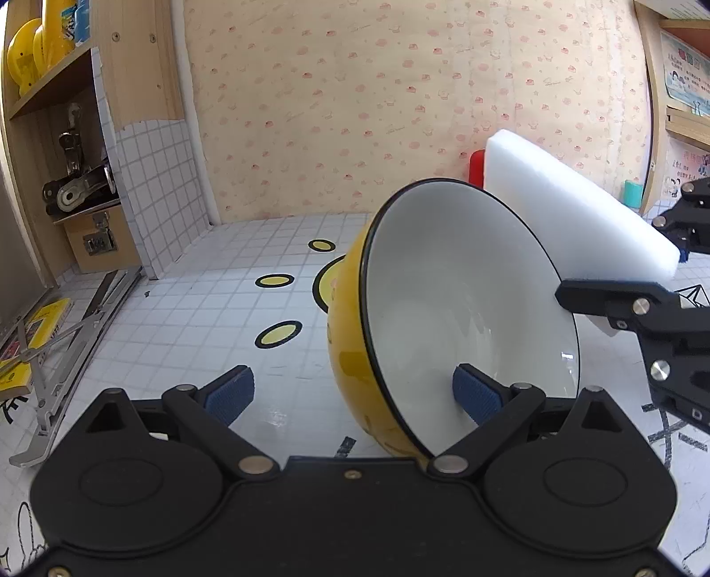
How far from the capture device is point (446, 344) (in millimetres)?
143

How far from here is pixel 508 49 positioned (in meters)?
0.257

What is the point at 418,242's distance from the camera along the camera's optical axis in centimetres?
13.1

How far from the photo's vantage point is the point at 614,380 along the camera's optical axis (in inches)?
5.67

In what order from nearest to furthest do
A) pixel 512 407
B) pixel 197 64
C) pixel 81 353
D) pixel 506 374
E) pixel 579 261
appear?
pixel 512 407, pixel 579 261, pixel 506 374, pixel 81 353, pixel 197 64

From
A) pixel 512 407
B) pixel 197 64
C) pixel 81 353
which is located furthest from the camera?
pixel 197 64

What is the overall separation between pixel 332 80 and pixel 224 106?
0.422 ft

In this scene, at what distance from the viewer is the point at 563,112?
0.935 ft

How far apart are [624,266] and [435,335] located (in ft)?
0.288

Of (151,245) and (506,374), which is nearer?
(506,374)

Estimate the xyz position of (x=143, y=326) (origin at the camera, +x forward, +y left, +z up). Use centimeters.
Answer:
(22.9, 17.0, -2.9)

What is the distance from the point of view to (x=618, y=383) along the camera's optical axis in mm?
142

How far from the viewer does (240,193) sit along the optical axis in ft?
1.267

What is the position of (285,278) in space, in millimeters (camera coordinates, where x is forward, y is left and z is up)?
(275, 56, 11)

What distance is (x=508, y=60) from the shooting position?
265 millimetres

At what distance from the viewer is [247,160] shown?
36.1cm

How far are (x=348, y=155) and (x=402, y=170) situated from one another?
2.55 inches

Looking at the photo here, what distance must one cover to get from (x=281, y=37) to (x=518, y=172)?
0.992 feet

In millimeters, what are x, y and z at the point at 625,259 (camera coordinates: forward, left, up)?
(94, -105, 12)

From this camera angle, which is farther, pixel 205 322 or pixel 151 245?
pixel 151 245

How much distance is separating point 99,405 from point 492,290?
0.533 ft

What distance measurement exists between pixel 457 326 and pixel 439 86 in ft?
0.927

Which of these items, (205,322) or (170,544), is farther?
(205,322)
